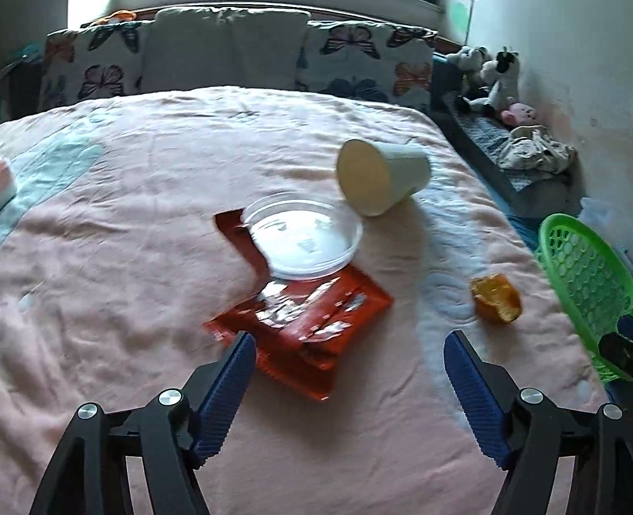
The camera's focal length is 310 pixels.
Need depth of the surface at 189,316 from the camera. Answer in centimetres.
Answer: 20 centimetres
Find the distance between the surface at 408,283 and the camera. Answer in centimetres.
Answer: 25 centimetres
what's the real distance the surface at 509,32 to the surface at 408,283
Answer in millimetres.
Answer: 1540 millimetres
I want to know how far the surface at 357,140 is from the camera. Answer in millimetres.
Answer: 269 millimetres
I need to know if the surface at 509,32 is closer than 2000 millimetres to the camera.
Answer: Yes
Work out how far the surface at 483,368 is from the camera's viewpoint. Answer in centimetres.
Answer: 8 centimetres
